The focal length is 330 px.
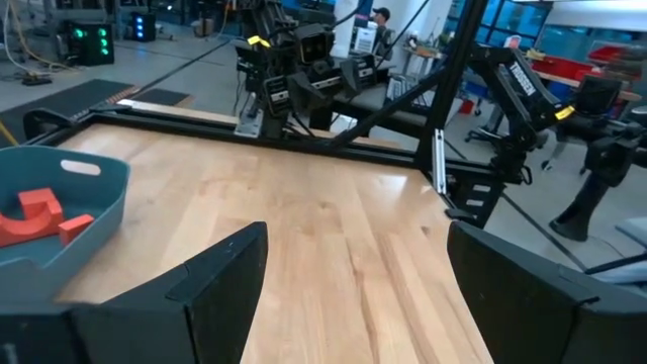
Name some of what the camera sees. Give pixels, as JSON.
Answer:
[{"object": "person", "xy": [381, 15]}]

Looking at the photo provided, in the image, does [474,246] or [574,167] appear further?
[574,167]

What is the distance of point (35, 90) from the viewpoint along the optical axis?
290.6cm

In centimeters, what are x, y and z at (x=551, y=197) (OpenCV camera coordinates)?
(214.4, 11.8, 309.0)

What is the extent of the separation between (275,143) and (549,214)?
9.337 feet

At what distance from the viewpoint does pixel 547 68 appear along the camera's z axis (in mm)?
3673

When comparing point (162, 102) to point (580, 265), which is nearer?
point (580, 265)

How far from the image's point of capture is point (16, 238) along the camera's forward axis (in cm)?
35.0

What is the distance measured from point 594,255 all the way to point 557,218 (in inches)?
15.02

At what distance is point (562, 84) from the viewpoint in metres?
3.51

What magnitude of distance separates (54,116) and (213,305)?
2.335 ft

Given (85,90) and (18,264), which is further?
(85,90)

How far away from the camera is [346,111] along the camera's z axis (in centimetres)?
103.8

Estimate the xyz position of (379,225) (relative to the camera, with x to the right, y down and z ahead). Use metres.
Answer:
(0.088, 0.067, 0.538)

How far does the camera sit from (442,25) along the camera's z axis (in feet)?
16.04

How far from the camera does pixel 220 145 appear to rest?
698mm

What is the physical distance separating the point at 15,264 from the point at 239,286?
0.28 m

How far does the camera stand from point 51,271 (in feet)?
0.94
